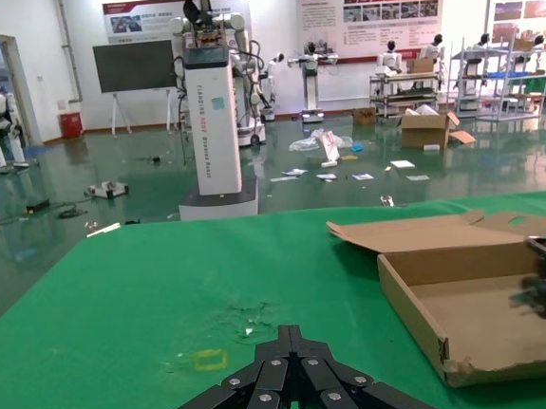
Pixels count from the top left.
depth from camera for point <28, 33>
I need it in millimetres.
5317 millimetres
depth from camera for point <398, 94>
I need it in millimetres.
5511 millimetres
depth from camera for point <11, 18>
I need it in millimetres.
5064 millimetres
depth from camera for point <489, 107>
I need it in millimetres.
5301 millimetres
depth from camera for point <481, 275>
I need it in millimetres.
506 millimetres
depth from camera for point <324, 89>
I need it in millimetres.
6224 millimetres
